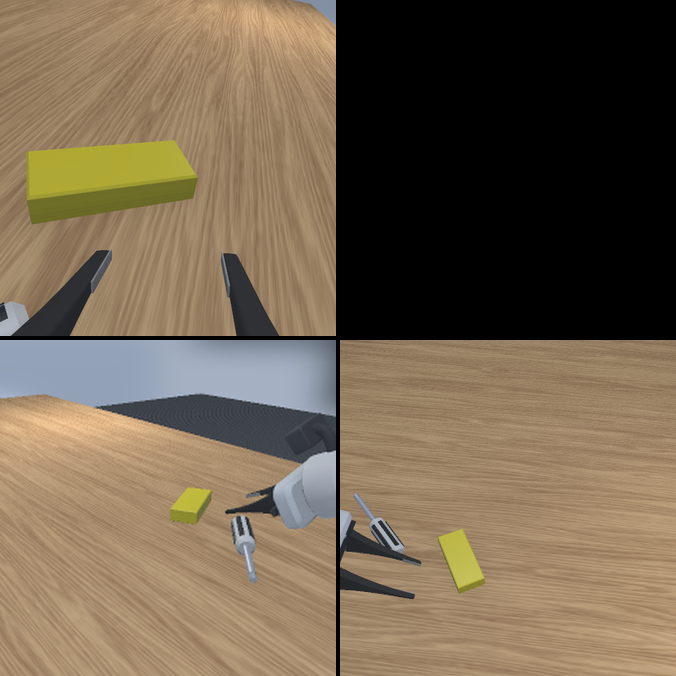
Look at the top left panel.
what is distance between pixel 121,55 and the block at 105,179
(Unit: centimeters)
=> 24.6
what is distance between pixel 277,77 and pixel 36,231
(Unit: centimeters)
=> 33.5
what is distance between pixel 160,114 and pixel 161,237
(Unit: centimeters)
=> 13.1
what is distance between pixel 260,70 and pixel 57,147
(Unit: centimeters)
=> 28.9
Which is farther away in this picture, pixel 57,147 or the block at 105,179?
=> pixel 57,147
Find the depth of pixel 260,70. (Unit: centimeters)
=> 38.9
